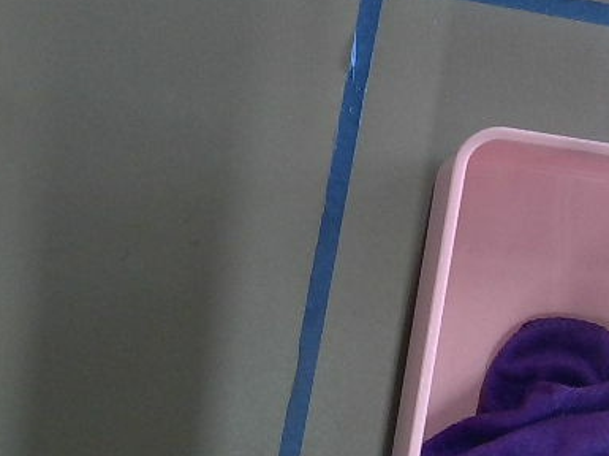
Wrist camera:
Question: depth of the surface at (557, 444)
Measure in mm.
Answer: 290 mm

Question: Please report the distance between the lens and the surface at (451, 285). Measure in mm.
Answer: 342 mm

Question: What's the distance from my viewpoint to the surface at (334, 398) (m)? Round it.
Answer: 0.35 m

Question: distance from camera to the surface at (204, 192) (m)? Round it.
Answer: 0.35 m

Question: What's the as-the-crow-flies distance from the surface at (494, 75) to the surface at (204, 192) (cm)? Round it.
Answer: 15 cm

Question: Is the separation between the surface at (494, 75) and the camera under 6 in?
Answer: no

